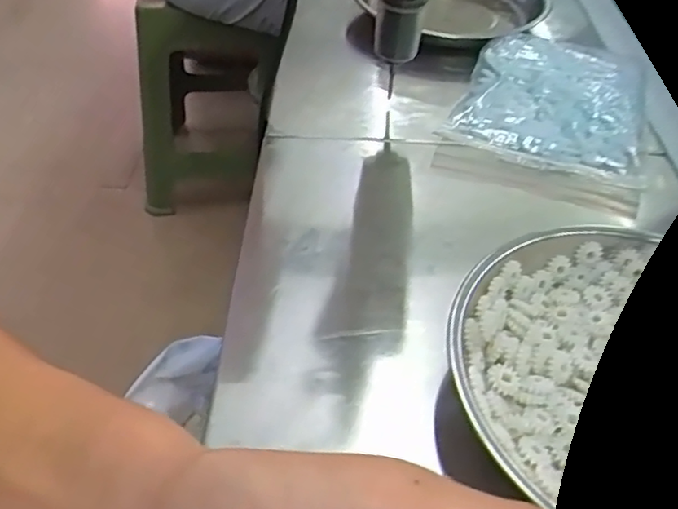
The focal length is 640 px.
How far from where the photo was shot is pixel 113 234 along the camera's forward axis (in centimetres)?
151.9

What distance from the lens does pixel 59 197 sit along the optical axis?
1559mm

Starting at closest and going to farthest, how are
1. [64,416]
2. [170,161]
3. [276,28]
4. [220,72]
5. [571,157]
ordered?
1. [64,416]
2. [571,157]
3. [276,28]
4. [170,161]
5. [220,72]

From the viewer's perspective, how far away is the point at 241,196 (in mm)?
1384

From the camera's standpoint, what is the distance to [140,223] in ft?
4.90

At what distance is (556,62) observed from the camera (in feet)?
1.69

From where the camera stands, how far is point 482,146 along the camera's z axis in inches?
18.15

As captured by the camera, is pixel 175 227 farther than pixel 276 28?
Yes

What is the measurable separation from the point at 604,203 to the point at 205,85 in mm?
1306

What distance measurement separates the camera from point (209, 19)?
1.15m

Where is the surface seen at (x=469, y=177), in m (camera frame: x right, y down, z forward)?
(0.095, -0.056, 0.463)

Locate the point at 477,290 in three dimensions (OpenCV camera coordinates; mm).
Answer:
(71, 19, 326)

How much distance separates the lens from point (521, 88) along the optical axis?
500 mm

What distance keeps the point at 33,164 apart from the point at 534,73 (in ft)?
4.65

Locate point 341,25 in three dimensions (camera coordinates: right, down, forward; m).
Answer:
(0.002, -0.229, 0.639)

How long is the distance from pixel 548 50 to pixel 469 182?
0.510ft

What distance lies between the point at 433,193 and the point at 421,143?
40mm

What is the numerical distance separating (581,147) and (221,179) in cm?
101.1

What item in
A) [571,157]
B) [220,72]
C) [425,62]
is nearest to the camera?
[571,157]

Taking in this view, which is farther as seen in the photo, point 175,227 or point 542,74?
point 175,227

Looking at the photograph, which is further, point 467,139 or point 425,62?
point 425,62

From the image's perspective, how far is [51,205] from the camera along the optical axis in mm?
1562

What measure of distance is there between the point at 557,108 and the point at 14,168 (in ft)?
4.88
